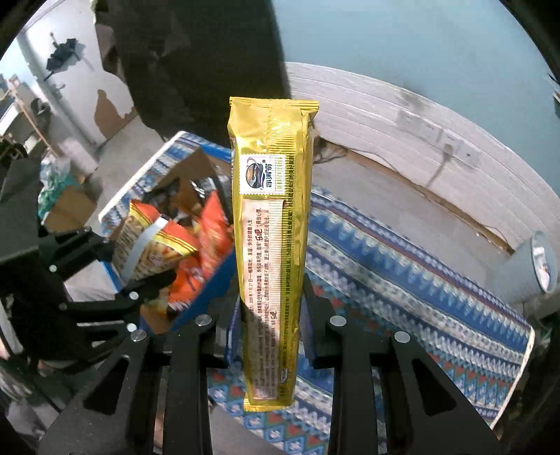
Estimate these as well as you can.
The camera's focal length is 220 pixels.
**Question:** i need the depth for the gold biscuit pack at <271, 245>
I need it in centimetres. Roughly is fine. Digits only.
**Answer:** 9

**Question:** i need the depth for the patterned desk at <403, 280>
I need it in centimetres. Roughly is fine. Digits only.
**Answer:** 30

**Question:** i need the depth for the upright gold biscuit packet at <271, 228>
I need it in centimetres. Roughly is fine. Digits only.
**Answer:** 9

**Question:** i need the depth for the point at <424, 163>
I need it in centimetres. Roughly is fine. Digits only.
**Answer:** 67

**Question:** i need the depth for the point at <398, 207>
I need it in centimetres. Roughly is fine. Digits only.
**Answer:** 78

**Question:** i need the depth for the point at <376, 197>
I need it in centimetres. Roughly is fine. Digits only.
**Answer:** 82

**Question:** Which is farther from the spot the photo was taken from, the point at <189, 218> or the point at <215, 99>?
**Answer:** point at <215, 99>

